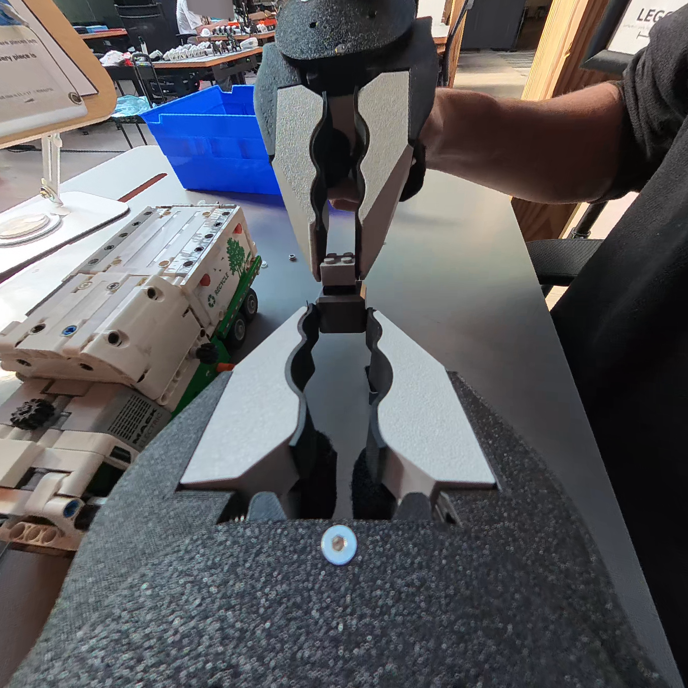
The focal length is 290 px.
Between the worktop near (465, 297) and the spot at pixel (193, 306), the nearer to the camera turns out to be the spot at pixel (193, 306).
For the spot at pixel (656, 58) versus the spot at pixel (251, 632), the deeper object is the spot at pixel (656, 58).
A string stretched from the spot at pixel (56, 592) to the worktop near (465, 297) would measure 34.5 cm.
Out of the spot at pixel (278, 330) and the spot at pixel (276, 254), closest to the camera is the spot at pixel (278, 330).
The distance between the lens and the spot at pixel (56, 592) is 14.8 cm.
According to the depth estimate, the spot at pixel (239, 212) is 22.5 cm from the camera.
